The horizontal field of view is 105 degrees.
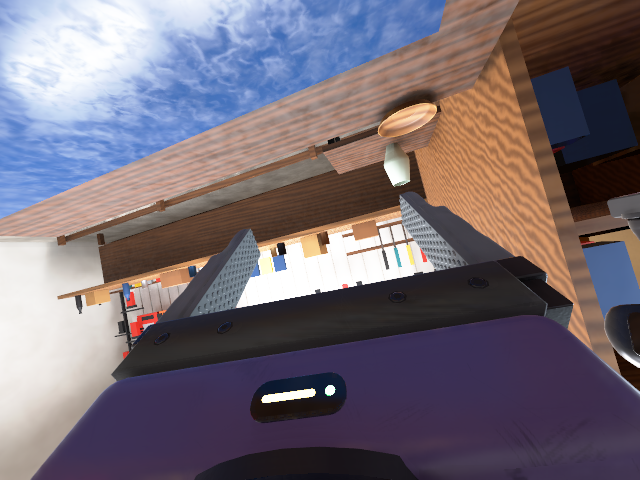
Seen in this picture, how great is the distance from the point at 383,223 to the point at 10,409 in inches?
206.11

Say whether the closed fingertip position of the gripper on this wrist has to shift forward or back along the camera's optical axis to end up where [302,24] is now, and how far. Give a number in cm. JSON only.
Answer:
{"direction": "forward", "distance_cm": 22.5}

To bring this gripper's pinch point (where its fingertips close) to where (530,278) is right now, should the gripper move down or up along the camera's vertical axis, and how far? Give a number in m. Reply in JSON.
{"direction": "down", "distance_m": 0.022}

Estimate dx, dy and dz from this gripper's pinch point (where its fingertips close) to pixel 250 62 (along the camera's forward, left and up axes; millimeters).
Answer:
(275, 134, 320)

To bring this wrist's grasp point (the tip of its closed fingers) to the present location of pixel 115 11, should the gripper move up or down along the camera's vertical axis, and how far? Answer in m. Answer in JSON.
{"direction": "up", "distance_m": 0.296}

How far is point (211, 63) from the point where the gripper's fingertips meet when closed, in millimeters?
447

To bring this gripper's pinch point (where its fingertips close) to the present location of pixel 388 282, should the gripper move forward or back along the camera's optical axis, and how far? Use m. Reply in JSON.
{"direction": "back", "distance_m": 0.112}

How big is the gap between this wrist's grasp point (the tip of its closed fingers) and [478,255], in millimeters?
110

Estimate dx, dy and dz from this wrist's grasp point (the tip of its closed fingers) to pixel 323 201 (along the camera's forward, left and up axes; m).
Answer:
(2.850, -0.038, 0.462)

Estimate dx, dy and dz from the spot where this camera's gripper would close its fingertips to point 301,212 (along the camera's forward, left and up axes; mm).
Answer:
(2926, 237, 335)

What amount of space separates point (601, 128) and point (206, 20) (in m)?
1.35

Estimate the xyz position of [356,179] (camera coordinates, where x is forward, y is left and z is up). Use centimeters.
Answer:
(292.9, -43.2, 71.5)

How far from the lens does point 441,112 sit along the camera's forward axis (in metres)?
1.12

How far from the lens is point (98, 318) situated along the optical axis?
4190 mm

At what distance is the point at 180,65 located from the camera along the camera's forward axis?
434 mm

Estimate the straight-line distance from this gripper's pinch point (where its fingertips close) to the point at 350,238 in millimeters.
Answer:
3194

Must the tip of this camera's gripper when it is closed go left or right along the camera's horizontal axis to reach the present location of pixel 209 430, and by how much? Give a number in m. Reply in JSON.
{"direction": "left", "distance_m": 0.025}

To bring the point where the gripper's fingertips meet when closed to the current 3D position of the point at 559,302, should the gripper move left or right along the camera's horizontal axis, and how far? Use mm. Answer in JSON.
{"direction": "right", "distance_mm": 60}

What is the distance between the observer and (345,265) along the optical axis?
336.9 cm

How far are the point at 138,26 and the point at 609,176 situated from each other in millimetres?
2220
